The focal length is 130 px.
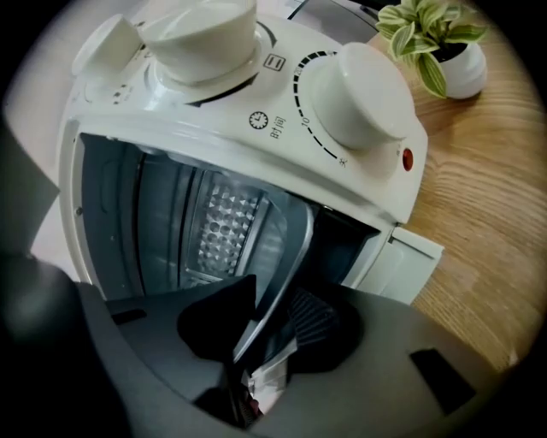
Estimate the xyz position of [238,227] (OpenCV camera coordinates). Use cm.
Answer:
(-8.2, 3.2, 30.5)

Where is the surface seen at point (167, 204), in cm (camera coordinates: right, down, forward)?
(-19.5, -1.7, 20.1)

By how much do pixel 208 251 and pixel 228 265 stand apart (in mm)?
67

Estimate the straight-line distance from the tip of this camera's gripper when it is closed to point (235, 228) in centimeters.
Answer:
21.6

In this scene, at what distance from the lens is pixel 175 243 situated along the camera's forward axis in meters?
0.235

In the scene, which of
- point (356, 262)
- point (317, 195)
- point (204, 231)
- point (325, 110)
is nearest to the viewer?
point (325, 110)

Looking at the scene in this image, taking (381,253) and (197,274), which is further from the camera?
(197,274)

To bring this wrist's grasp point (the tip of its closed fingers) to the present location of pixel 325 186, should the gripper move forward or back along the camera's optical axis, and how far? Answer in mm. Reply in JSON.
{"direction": "back", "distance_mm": 57}

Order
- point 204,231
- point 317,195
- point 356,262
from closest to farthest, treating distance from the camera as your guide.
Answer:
1. point 317,195
2. point 356,262
3. point 204,231

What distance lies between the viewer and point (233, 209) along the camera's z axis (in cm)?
29.2

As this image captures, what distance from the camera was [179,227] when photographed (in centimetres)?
23.1

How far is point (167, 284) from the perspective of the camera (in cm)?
24.2

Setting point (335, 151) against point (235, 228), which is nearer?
point (335, 151)

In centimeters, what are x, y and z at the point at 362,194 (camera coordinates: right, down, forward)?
(4.0, -0.8, 5.0)

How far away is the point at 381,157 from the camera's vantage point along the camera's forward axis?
4.4 centimetres

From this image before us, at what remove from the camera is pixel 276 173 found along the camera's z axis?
47 mm

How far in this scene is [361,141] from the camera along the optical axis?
0.036 m

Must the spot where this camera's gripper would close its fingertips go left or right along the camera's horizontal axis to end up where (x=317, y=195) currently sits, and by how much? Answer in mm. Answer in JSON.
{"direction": "right", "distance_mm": 28}

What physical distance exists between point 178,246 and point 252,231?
172mm

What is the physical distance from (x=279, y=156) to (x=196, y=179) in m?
0.247

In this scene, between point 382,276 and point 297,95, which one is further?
point 382,276

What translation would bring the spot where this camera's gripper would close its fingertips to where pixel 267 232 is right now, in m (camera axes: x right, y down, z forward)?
(-0.006, -0.010, 0.191)

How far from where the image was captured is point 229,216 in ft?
0.967

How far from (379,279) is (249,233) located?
27.0cm

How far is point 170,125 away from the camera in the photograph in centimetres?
3.3

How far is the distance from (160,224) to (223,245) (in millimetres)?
156
